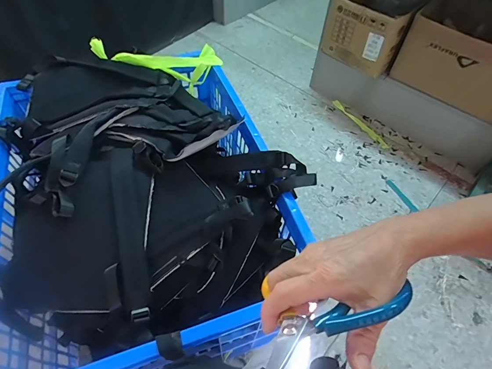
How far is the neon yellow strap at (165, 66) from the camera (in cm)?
98.7
